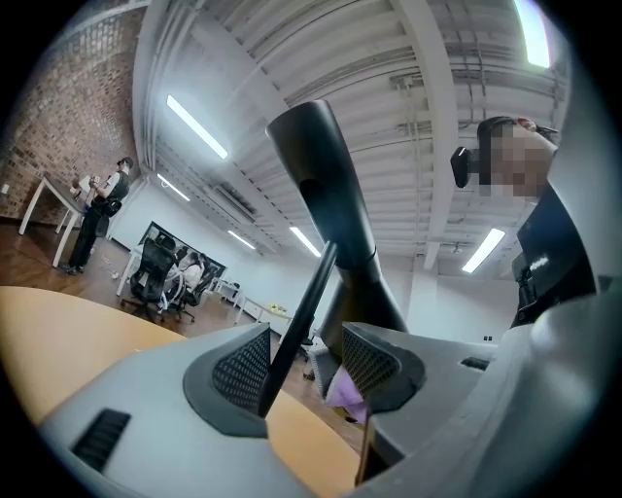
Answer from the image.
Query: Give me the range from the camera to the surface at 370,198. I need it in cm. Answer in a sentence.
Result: The surface at 370,198 is at a depth of 219.5 centimetres.
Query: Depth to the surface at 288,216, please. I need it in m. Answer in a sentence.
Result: In this image, the depth of the surface at 288,216 is roughly 3.533 metres.
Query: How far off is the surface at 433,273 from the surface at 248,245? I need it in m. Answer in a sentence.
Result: The distance of the surface at 248,245 from the surface at 433,273 is about 5.459 metres.
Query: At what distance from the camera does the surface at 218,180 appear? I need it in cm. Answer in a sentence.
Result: The surface at 218,180 sits 299.2 centimetres from the camera.
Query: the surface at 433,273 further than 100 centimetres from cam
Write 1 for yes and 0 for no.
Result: 1
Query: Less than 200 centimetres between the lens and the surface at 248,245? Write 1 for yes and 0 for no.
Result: 0
